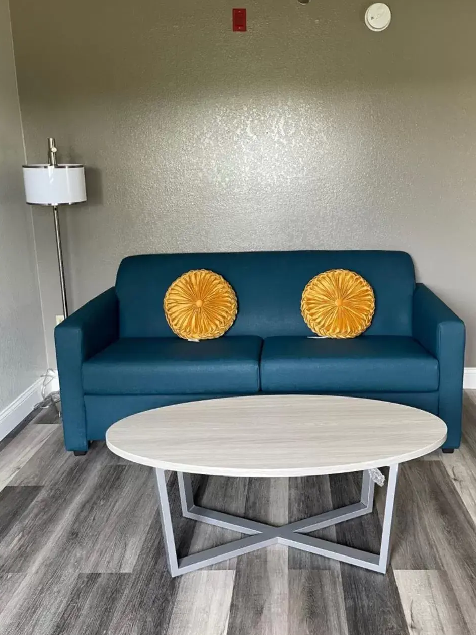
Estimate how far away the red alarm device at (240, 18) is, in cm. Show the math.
Opposite edges: (239, 8), (239, 32)
True span ≈ 13.2 cm
Span in the image = 32 - 8 = 24 px
Focal length ≈ 570 px
Depth = focal length × true span / span in the image = 570 × 13.2 / 24 = 313.5 cm
